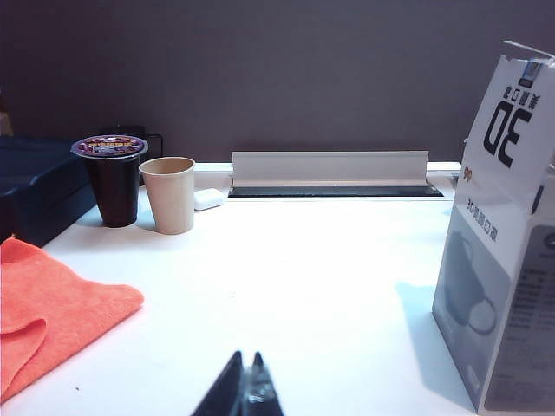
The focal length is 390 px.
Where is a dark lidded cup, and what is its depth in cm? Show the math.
Pixel: (110, 178)
Opposite edges: (109, 134), (109, 227)
Size in pixels = 227 - 134 = 93 px
Actual size ~ 13.3 cm
Distance = focal length * actual size / size in pixels = 390 * 13.3 / 93 = 55.8 cm
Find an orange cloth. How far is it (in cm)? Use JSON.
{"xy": [52, 303], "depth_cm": 40.1}
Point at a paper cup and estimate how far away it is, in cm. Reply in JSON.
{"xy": [170, 194], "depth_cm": 51.8}
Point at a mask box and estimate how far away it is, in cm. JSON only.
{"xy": [507, 251], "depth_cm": 25.1}
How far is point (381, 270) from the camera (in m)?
0.471
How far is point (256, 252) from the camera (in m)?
0.506
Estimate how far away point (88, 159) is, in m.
0.505
